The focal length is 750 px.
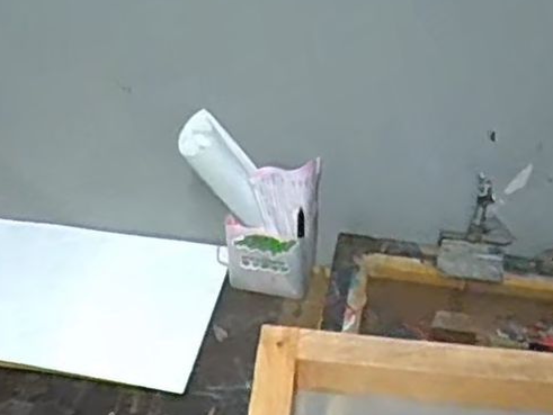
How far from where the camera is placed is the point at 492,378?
1.818ft

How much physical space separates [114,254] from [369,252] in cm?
36.3

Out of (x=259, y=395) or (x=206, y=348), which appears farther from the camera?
(x=206, y=348)

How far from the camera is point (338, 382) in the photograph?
57.8cm

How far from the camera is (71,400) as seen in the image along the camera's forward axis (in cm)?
76.2

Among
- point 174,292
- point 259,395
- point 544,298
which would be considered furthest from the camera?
point 174,292

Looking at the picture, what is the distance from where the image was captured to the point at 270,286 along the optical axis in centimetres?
85.1

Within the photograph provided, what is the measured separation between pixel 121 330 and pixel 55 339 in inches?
2.78

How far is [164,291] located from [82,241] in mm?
142

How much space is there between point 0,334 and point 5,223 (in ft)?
0.647

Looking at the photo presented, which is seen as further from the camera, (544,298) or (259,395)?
(544,298)

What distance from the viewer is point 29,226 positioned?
96.8 cm

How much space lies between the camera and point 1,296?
866 millimetres

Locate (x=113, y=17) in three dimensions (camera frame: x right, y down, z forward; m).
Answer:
(-0.175, -0.204, 0.812)

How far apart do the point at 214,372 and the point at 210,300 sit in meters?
0.097

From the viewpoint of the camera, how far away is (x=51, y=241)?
941mm

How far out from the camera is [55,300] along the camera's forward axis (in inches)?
34.04

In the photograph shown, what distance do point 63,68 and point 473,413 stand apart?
571 mm

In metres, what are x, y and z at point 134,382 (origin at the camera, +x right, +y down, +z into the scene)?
(-0.148, 0.183, 0.780)

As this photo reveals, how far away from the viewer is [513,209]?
0.810 meters

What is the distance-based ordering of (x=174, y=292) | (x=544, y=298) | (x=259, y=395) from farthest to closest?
(x=174, y=292) > (x=544, y=298) > (x=259, y=395)

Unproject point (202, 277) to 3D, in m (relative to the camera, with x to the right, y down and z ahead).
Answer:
(-0.088, 0.083, 0.889)

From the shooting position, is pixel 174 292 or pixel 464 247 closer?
pixel 464 247
